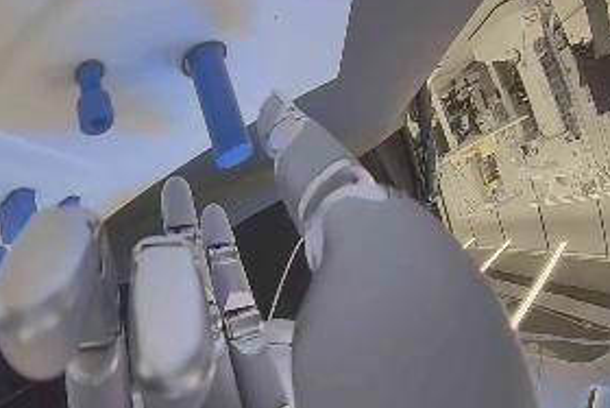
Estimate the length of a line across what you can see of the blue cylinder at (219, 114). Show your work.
Real size ~ 4.7 cm
Edges: (200, 43), (233, 166)
Size in the image = sqrt((233 - 200)**2 + (166 - 43)**2) = 127 px
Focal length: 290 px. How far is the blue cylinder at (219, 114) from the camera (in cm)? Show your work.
Distance = focal length * real size / size in the image = 290 * 4.7 / 127 = 10.7 cm
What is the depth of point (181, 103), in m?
0.14
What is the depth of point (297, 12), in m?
0.13
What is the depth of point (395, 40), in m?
0.21
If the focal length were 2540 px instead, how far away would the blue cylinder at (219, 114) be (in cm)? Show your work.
Distance = focal length * real size / size in the image = 2540 * 4.7 / 127 = 94.0 cm
